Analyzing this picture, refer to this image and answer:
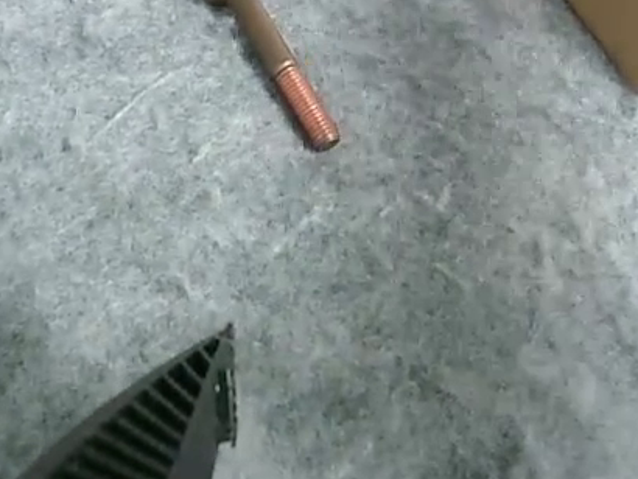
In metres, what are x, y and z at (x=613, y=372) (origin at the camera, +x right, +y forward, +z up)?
(0.088, 0.216, -0.040)

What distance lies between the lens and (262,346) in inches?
7.45

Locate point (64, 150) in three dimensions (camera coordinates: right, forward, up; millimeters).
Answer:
(-74, 200, 26)

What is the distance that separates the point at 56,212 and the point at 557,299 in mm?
153

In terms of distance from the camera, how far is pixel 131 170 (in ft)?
0.666

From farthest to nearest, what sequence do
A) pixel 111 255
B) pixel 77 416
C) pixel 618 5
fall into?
pixel 618 5, pixel 111 255, pixel 77 416

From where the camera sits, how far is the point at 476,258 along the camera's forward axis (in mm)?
223

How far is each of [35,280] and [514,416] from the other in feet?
0.444

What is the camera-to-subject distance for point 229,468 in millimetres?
172

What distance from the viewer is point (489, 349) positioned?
0.685ft

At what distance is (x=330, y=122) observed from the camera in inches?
8.94

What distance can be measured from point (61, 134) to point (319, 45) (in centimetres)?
9.8

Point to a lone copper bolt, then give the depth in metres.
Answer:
(269, 48), 0.232 metres

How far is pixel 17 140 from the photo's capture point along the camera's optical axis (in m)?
0.197

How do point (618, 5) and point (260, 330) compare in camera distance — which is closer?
point (260, 330)

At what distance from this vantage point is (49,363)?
0.171m

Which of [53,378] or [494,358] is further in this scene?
[494,358]

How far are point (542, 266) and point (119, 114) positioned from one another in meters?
0.141
